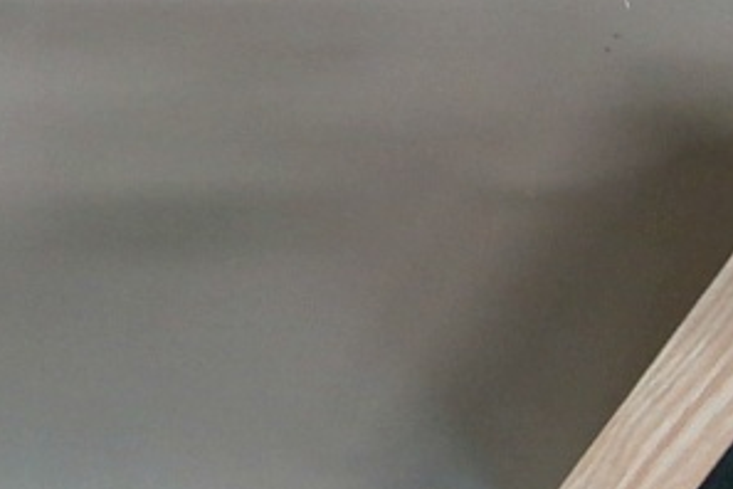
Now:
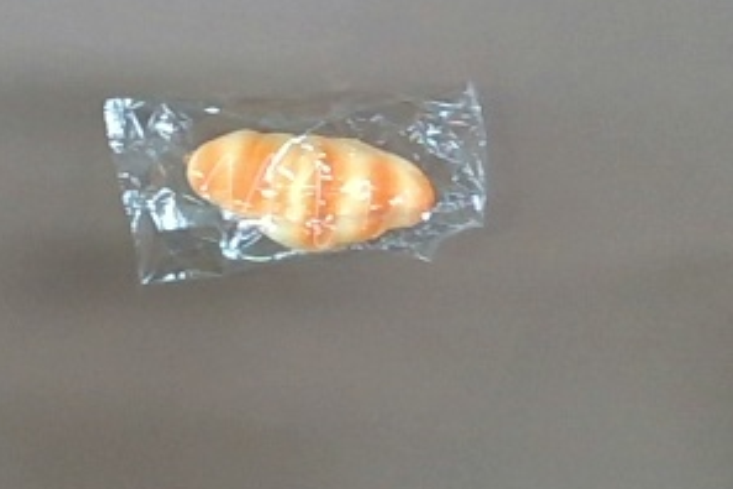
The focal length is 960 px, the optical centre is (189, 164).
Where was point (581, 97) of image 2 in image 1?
out of view
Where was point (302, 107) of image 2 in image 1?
out of view
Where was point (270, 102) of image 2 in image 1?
out of view
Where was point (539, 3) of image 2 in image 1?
out of view
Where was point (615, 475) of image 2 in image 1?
[193, 325]
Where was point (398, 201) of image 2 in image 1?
out of view
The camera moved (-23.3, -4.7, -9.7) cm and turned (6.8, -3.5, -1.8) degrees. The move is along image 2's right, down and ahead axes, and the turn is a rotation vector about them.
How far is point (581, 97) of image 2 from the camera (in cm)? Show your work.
In image 1: out of view, so can't triangulate
Estimated depth ≈ 52.2 cm
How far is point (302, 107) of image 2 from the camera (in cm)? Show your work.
In image 1: out of view, so can't triangulate
Estimated depth ≈ 51.7 cm
